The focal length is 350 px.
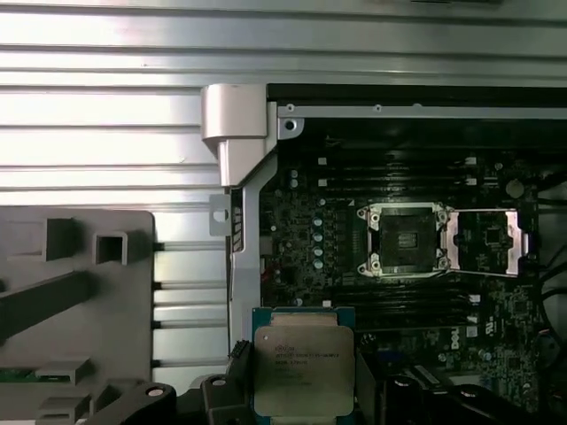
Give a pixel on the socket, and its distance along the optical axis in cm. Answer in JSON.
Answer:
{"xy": [407, 240], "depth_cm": 35.1}

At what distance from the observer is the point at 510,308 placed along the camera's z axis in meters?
0.36

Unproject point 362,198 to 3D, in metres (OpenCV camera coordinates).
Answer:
(0.080, -0.018, 0.349)

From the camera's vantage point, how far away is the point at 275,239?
1.127 ft

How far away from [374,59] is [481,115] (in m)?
0.20

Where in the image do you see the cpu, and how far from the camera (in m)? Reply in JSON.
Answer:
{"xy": [301, 363], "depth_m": 0.149}

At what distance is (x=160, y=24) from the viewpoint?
1.157 ft

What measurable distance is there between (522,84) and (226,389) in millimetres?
441

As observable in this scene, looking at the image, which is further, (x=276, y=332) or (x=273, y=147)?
(x=273, y=147)

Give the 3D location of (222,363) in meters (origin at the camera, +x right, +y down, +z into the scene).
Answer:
(-0.061, 0.151, 0.361)

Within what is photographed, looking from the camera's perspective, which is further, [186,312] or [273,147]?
[186,312]

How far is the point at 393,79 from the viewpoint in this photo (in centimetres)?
37.2

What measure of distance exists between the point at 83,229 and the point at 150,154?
99mm

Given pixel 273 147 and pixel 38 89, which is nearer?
pixel 273 147

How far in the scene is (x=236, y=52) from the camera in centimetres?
35.8

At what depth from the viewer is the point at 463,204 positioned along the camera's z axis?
1.173ft

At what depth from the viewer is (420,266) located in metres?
0.35

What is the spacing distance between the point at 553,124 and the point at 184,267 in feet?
1.07

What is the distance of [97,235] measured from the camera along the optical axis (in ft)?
1.01
